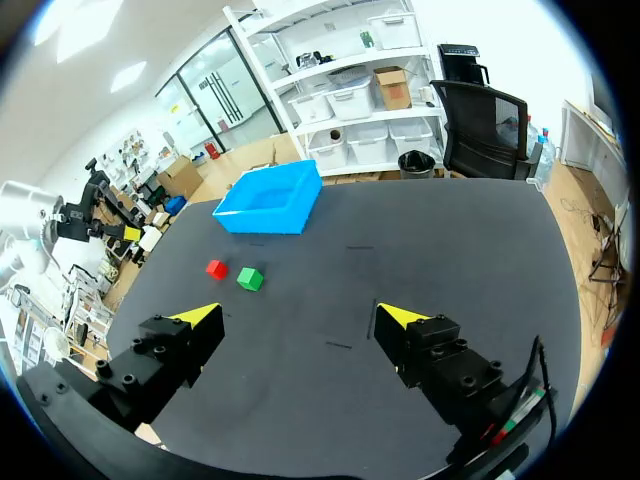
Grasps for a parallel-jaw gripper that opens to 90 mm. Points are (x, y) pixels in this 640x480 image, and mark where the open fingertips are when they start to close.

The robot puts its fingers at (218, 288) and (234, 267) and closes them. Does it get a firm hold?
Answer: No

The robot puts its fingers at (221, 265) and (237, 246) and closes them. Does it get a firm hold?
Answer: No

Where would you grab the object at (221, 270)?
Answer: [[211, 281], [227, 261]]

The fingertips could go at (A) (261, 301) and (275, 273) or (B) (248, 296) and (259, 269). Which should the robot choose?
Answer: B

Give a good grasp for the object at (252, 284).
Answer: [[246, 293], [261, 270]]

